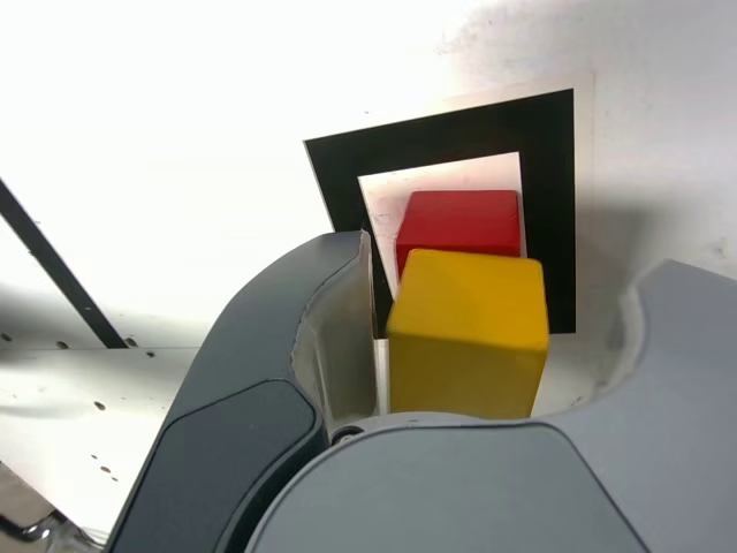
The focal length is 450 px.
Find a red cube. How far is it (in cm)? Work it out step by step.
Location: (457, 219)
Opposite edges: (397, 237), (520, 229)
Span in pixels = √((520 - 397)² + (237 - 229)²) = 123 px
True span ≈ 4.0 cm
Distance = focal length · true span / span in pixels = 450 · 4.0 / 123 = 14.6 cm
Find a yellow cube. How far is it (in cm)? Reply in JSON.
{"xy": [469, 335], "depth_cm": 11.4}
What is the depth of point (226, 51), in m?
0.16
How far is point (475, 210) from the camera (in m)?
0.16
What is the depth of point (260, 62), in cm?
16.2
